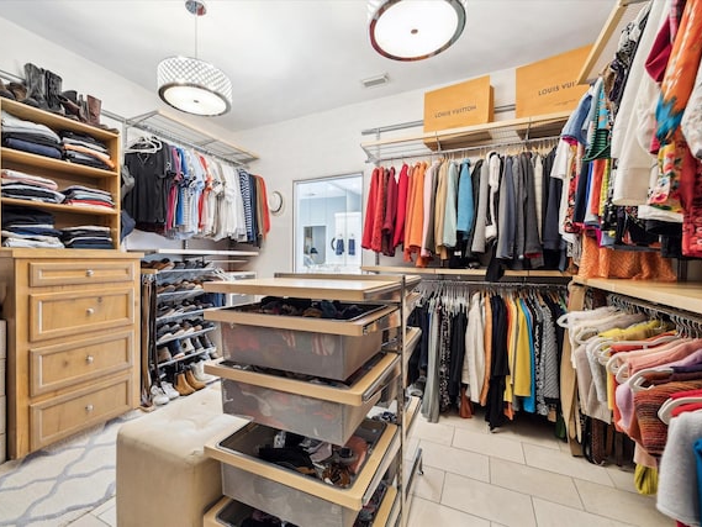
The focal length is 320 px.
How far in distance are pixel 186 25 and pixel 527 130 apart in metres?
2.58

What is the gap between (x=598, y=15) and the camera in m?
2.13

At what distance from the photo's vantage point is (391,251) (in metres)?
2.69

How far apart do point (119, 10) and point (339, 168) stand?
2057mm

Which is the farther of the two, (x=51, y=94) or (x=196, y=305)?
(x=196, y=305)

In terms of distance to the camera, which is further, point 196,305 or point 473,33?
point 196,305

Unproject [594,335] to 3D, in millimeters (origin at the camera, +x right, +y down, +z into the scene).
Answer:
(1070, 316, 1438)

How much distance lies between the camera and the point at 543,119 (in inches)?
89.0

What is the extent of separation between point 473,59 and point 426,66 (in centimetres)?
37

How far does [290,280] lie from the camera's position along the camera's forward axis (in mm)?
1148

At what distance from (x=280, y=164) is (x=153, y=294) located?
203cm

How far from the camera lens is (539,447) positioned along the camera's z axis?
6.62ft

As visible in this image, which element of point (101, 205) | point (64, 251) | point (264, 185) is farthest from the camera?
point (264, 185)

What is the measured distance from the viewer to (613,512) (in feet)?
4.92

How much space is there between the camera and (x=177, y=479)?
3.32 feet

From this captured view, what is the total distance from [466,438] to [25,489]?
2.41m

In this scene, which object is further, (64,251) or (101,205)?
(101,205)

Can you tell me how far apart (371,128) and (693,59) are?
2.78 metres

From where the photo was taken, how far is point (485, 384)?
2.20 m

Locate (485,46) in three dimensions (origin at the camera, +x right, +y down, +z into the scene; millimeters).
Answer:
(1015, -1648, 2446)

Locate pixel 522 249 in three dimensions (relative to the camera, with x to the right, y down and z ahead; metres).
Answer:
(1.13, -0.09, 2.14)

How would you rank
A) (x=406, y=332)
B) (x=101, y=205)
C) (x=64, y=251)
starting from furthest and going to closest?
(x=101, y=205) > (x=64, y=251) > (x=406, y=332)

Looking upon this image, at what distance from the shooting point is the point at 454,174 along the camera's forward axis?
2421 millimetres
